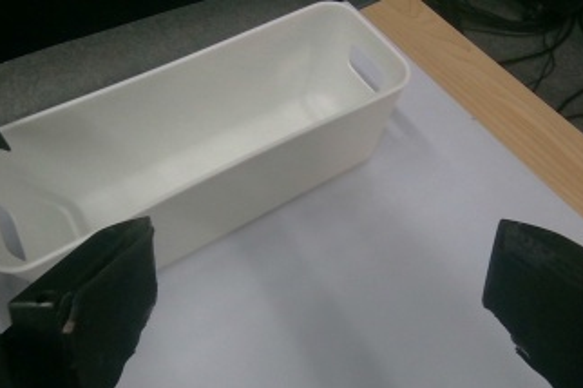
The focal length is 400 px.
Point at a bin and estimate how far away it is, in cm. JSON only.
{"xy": [259, 155], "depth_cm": 23.3}
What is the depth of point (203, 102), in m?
0.30
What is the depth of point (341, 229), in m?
0.31
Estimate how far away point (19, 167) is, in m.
0.26
